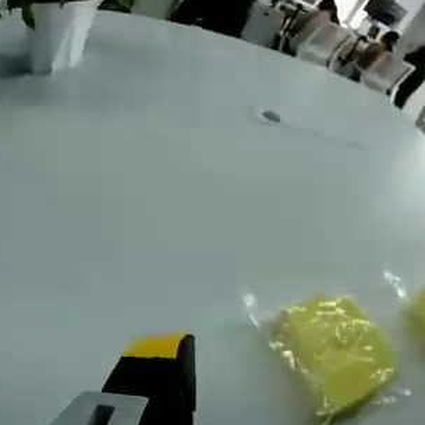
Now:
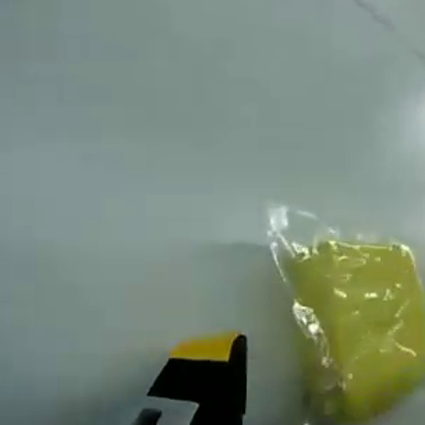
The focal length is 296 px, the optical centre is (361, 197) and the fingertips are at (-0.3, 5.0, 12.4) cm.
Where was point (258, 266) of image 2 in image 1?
[247, 335]
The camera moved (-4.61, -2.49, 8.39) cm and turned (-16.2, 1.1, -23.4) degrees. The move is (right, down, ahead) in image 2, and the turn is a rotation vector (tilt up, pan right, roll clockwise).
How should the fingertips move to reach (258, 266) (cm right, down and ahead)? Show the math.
Same point in image 1: (247, 335)
Lens distortion: too large to triangulate
Depth ≈ 13.4 cm
Right of the camera ≈ -5.0 cm
Down from the camera ≈ 3.3 cm
Offset = (right, down, depth) - fingertips = (-5.0, 3.3, 13.4) - (-0.3, 5.0, 12.4) = (-4.7, -1.7, 1.0) cm
Between the fingers? maybe
